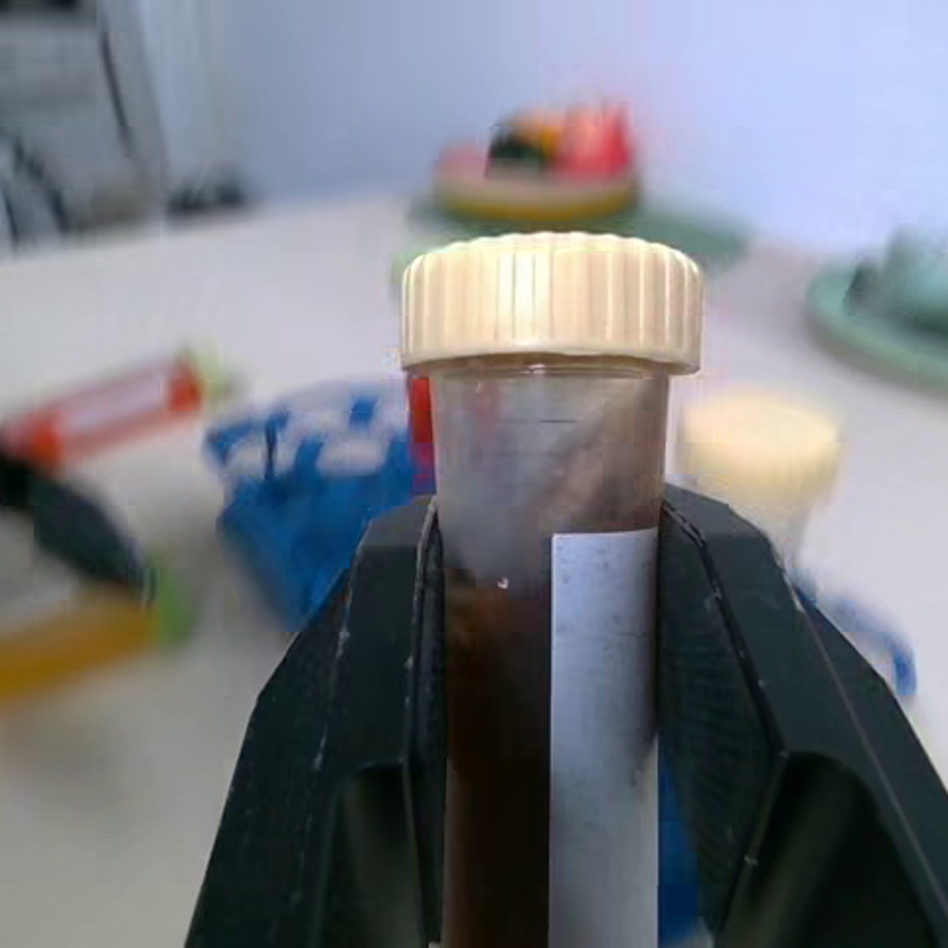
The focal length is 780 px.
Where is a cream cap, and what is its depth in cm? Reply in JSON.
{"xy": [518, 295], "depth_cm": 7.5}
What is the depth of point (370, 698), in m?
0.062
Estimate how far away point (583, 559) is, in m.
0.080
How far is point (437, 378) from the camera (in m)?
0.086
